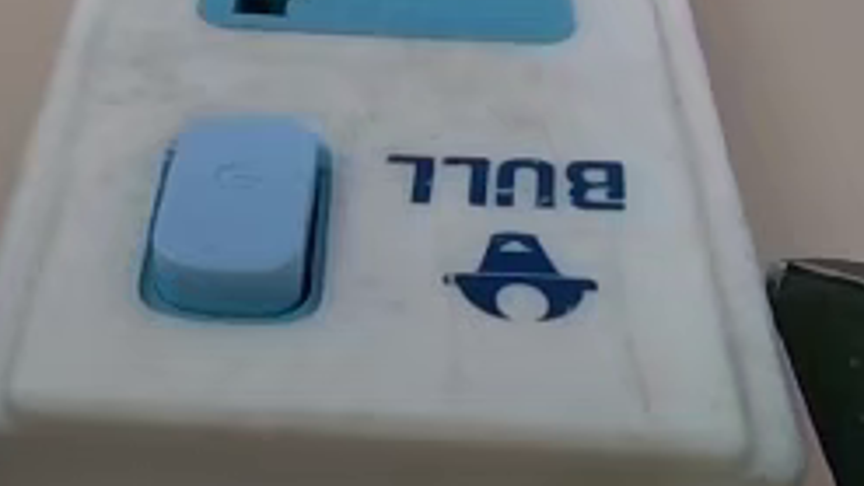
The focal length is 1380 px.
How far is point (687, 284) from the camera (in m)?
0.094
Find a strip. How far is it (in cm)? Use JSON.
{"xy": [390, 124], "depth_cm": 10.7}
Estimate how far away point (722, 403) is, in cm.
8.7
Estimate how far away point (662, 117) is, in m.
0.109
